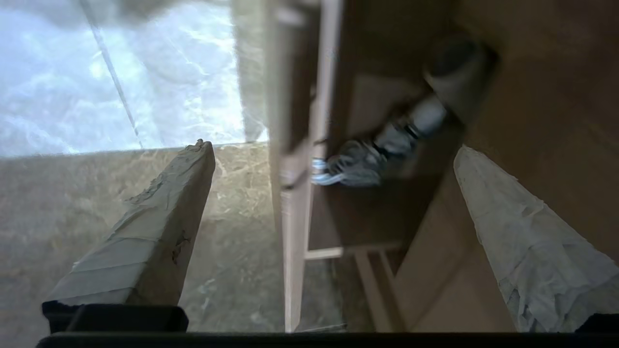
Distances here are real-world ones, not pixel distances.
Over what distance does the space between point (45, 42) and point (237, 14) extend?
339 millimetres

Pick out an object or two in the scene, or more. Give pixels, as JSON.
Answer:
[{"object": "hair dryer", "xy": [416, 120]}]

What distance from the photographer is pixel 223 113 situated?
2.224ft

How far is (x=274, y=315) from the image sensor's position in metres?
0.500

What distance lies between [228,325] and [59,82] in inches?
22.07

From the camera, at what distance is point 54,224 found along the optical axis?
0.621 metres

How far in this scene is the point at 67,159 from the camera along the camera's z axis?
0.746 metres

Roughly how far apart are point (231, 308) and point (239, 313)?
1.5cm

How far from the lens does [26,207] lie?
0.642 m

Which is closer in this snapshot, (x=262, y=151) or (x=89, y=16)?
(x=89, y=16)

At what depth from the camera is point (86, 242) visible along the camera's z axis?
0.600 m

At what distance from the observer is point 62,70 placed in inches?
22.79

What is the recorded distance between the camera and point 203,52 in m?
0.579

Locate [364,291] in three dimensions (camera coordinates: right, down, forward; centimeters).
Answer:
(9.4, 20.7, 54.6)

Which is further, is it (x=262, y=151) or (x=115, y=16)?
(x=262, y=151)

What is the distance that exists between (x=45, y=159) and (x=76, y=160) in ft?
0.235

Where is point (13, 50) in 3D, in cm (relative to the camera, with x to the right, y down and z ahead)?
(-52.8, -21.9, 54.5)
